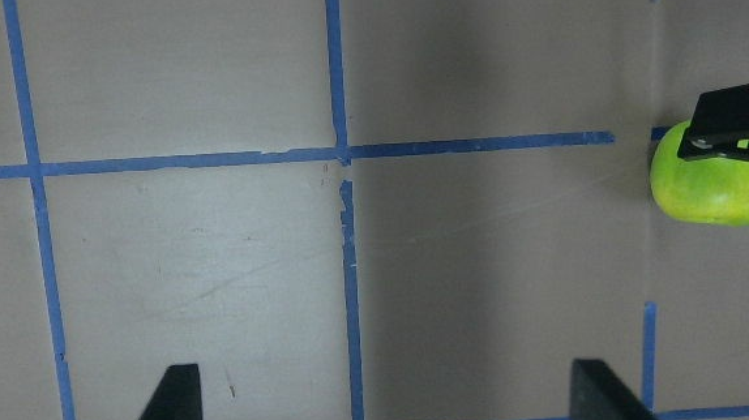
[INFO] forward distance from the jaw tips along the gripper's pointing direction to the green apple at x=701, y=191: 10 inches
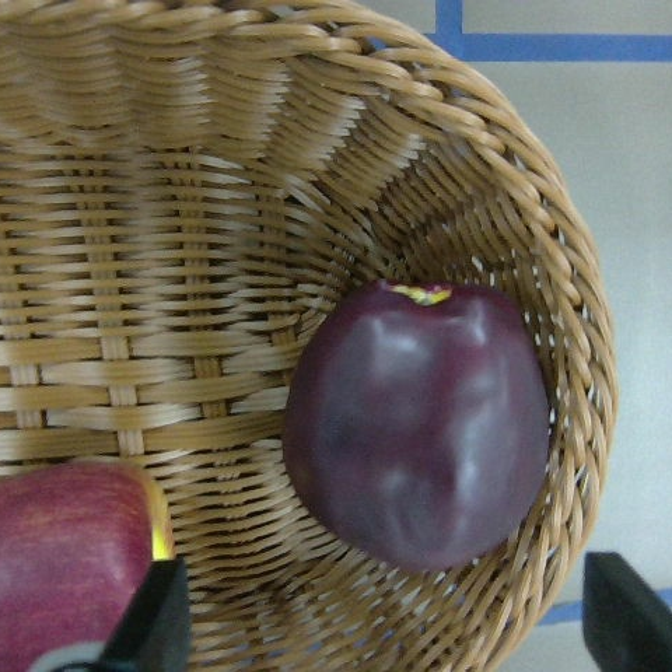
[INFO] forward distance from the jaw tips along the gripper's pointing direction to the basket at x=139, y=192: 3 inches
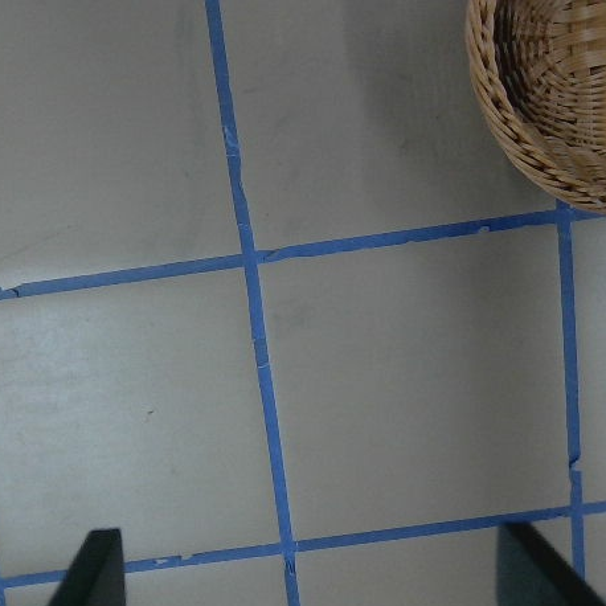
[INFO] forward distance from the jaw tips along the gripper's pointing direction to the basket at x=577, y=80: 11 inches
